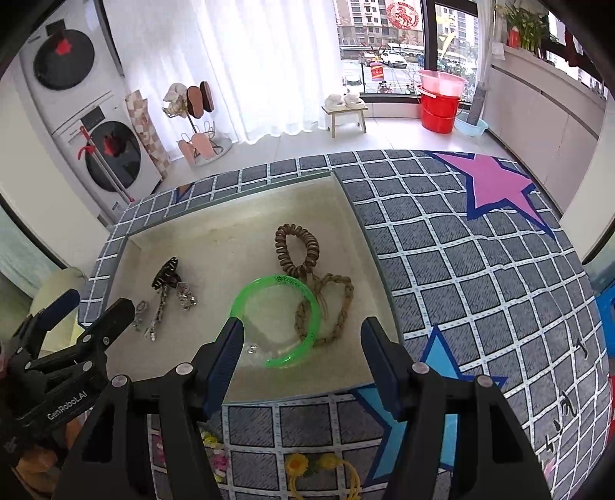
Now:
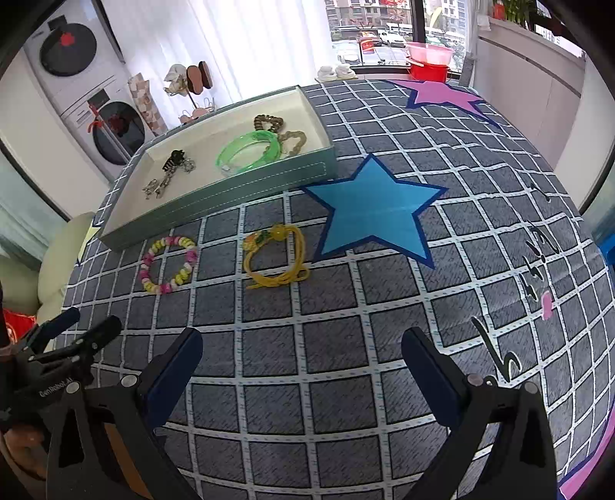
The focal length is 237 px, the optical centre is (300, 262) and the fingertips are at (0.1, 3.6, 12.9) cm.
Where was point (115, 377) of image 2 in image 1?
out of view
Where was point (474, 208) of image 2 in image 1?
[524, 396]
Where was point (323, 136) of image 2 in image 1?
[378, 293]
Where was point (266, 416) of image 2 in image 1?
out of view
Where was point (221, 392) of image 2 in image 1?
out of view
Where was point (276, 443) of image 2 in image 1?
out of view
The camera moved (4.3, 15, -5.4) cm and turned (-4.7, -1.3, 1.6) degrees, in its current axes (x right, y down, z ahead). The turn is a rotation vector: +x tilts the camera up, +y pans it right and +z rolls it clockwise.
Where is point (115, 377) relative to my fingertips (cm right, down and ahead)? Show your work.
Same point in image 1: out of view, so can't triangulate
Depth ≈ 15.3 cm
Right of the camera ≈ -17.7 cm
Down from the camera ≈ 11.0 cm
Offset = (right, down, depth) - fingertips = (-17.7, 11.0, 15.3) - (0.1, 3.6, 12.9) = (-17.8, 7.4, 2.4) cm
If I closed now, would that point be between the fingertips? no
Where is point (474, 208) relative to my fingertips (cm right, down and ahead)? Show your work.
Same point in image 1: (524, 396)
Lens distortion: too large to triangulate
Depth ≈ 16.4 cm
Right of the camera ≈ 15.4 cm
Down from the camera ≈ -4.8 cm
Offset = (right, down, depth) - fingertips = (15.4, -4.8, 16.4) - (0.1, 3.6, 12.9) = (15.3, -8.4, 3.5) cm
If I closed now, would that point be between the fingertips? no
